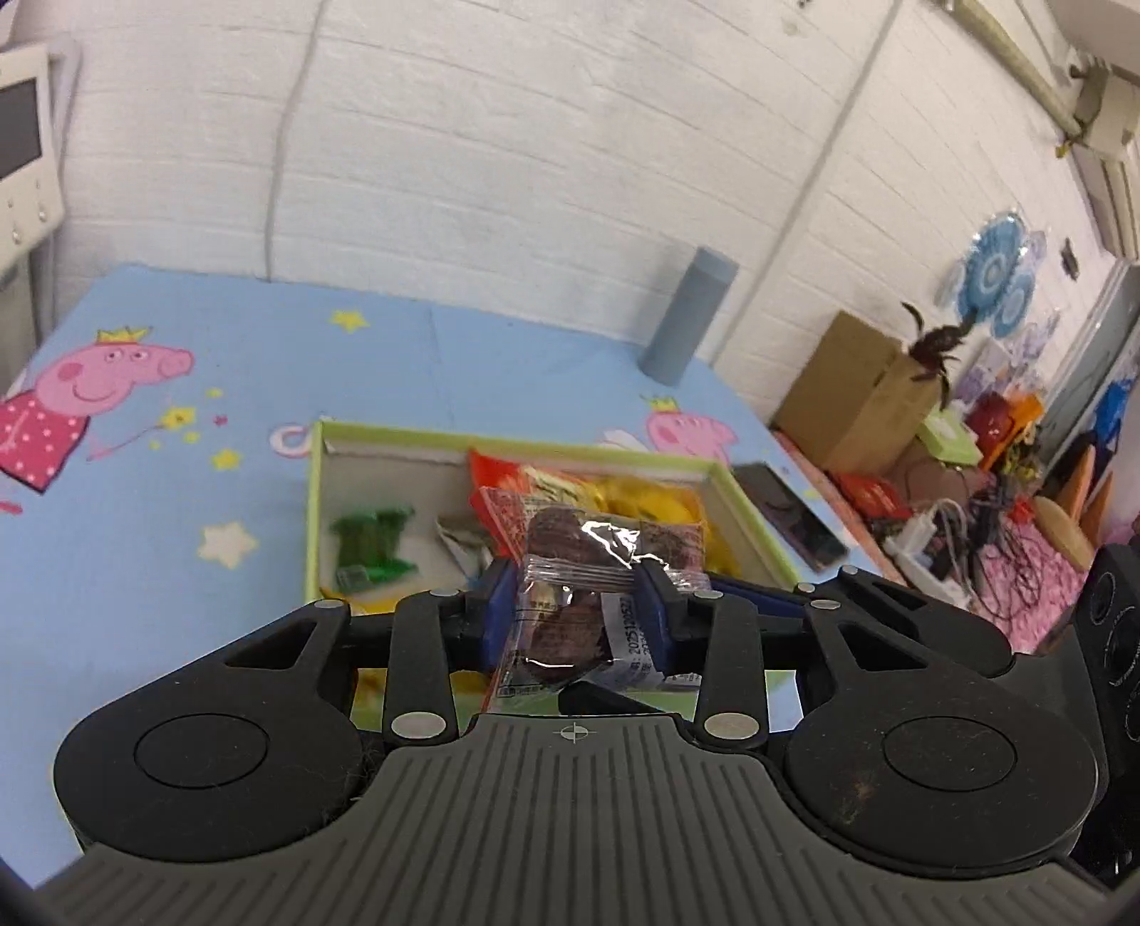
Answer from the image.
The breadth of the grey cylinder at (710, 274) is about 6 centimeters.
Relative to the camera, the dark phone at (766, 490) sits at a depth of 57 centimeters.
Weighing the cardboard box at (856, 407) against the grey cylinder at (710, 274) for camera distance, the nearer is the grey cylinder.
